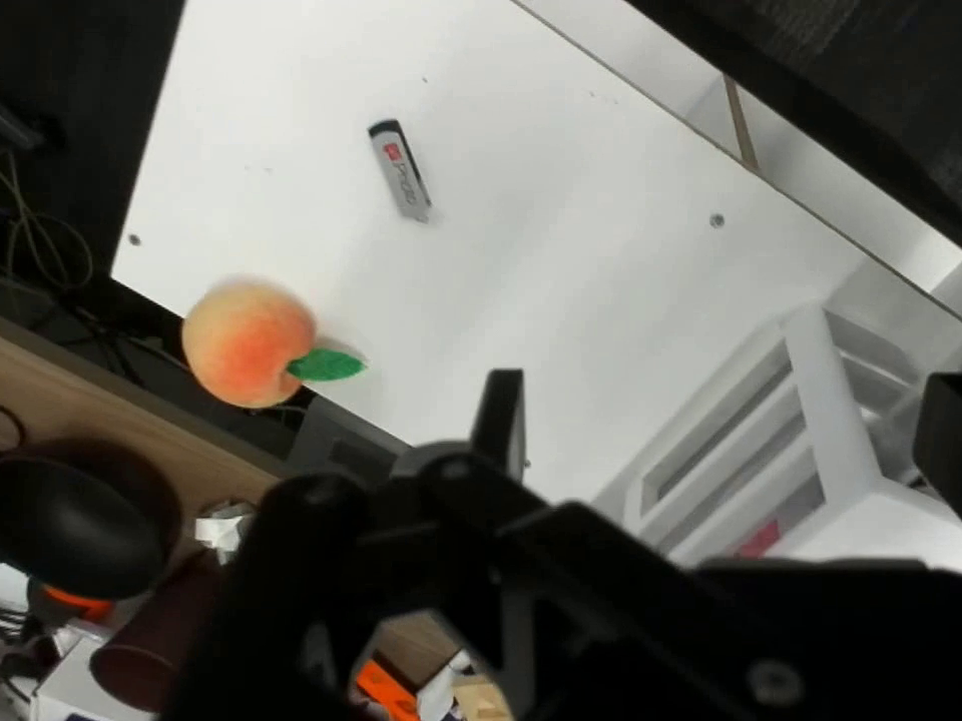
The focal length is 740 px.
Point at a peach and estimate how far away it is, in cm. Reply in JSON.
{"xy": [249, 323], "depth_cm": 43.1}
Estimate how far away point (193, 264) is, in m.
0.476
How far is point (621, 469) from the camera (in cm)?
52.1
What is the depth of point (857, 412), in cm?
34.0
